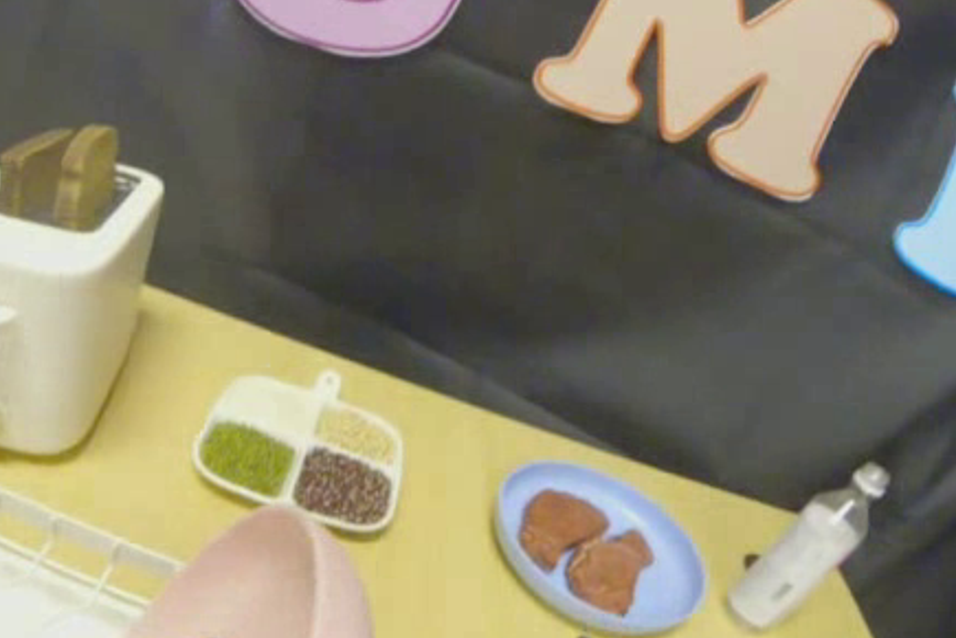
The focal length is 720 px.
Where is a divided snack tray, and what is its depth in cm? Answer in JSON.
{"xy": [297, 452], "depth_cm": 55.9}
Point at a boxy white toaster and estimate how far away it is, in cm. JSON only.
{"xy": [34, 280], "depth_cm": 39.0}
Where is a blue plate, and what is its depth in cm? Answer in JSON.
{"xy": [669, 588], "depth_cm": 56.4}
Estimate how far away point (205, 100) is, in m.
0.731
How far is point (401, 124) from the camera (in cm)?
72.6
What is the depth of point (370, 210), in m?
0.778
